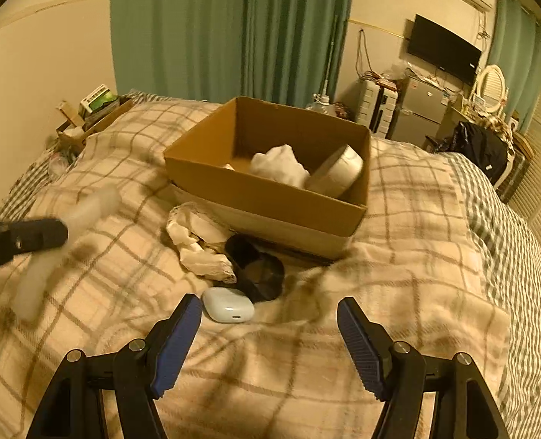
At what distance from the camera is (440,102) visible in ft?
4.53

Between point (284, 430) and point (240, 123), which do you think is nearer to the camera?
point (284, 430)

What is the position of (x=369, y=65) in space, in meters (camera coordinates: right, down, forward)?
(0.887, -1.424, 1.676)

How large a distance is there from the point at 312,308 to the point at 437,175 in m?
0.31

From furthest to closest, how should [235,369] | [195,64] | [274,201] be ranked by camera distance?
[195,64] → [274,201] → [235,369]

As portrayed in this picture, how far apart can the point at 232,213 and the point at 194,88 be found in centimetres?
149.9

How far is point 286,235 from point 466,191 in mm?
314

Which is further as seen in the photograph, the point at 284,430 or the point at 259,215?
the point at 259,215

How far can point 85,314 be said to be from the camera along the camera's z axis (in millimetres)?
144

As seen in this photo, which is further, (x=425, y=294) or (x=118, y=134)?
(x=118, y=134)

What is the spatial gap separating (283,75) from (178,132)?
2078mm

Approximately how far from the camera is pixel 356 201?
0.24m

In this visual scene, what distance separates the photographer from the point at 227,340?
16.9 cm

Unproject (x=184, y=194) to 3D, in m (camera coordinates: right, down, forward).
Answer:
(-0.099, -0.030, 0.260)

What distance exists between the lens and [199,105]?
0.46 metres

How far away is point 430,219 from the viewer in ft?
0.91

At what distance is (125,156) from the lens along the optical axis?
0.32 meters

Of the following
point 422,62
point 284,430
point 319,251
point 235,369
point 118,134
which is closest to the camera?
point 284,430

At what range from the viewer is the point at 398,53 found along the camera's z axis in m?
1.49

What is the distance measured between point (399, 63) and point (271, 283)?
2297 mm

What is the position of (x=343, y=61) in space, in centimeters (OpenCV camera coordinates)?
(66.0, -147.1, 174.6)

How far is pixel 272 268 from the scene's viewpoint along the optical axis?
0.26m

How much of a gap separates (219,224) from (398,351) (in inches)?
8.85
